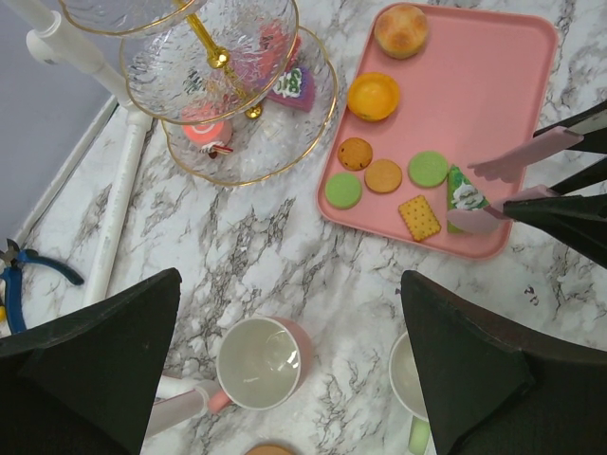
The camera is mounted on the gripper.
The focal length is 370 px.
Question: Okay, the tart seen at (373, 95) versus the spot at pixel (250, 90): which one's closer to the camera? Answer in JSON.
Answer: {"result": "spot at pixel (250, 90)"}

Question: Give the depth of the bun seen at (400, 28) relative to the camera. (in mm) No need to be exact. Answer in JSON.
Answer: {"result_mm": 446}

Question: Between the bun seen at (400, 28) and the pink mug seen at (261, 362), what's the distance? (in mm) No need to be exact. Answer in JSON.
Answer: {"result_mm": 426}

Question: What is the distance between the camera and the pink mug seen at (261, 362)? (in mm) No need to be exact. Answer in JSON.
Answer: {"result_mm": 413}

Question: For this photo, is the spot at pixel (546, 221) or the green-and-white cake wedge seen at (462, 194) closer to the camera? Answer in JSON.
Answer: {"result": "spot at pixel (546, 221)"}

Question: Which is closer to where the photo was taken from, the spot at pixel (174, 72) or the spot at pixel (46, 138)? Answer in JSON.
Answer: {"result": "spot at pixel (174, 72)"}

